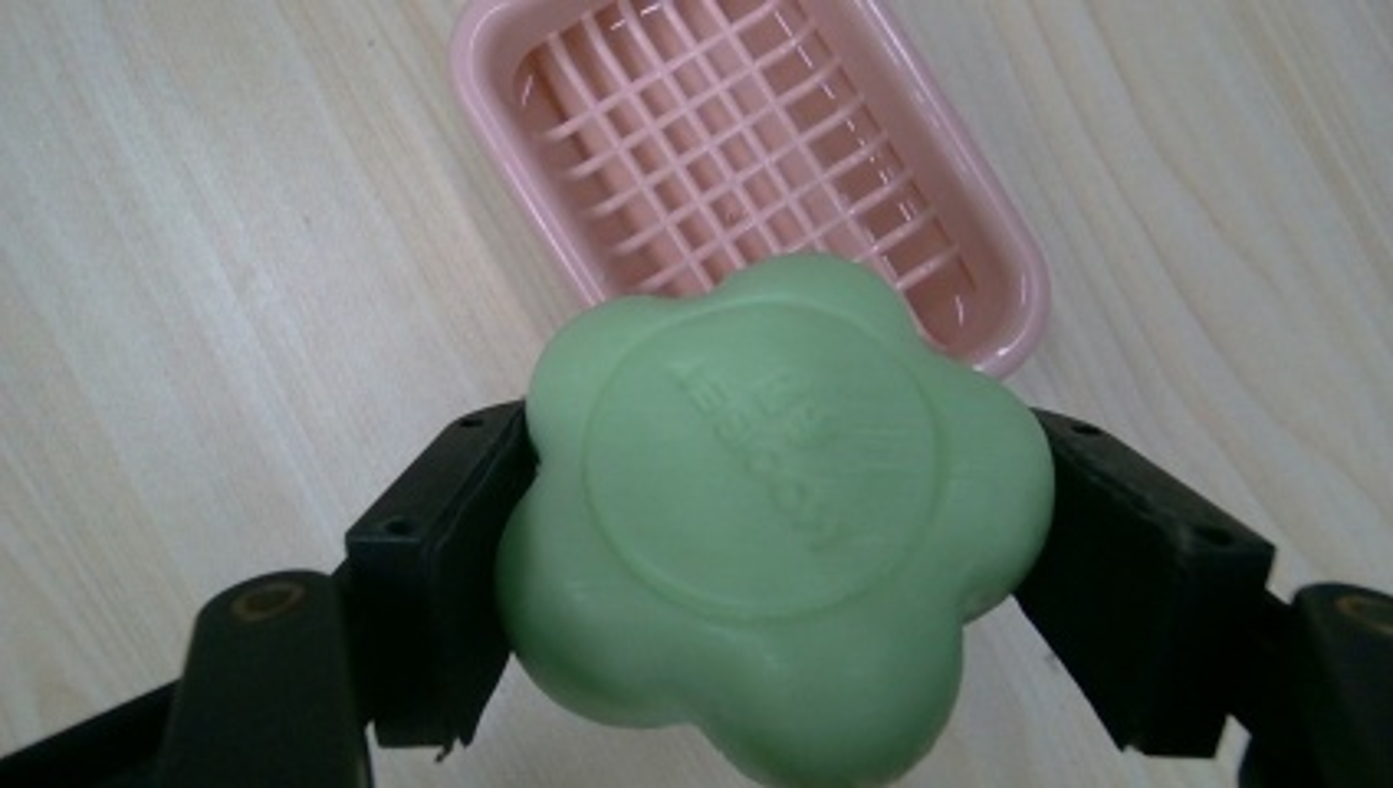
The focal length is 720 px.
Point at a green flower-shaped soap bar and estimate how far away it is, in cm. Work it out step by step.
Pixel: (780, 517)
Opposite edges: (693, 719), (856, 272)
Apparent span = sqrt((856 - 693)**2 + (719 - 272)**2) = 476 px
Physical span ~ 4.9 cm
Depth = focal length * physical span / apparent span = 720 * 4.9 / 476 = 7.4 cm
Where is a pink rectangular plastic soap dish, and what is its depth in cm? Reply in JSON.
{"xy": [717, 132], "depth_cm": 16.1}
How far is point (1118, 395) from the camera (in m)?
0.177
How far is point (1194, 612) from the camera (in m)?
0.065
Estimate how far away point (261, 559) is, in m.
0.167
